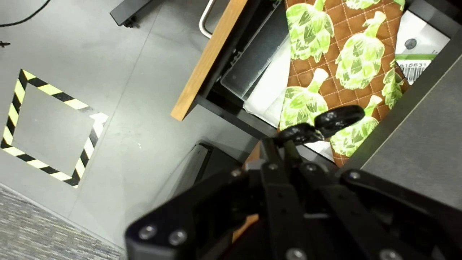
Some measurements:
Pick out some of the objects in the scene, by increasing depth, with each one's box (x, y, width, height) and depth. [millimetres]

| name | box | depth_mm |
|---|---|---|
| brown quilted oven mitt | [280, 0, 128, 166] | 361 |
| open drawer | [195, 0, 267, 139] | 390 |

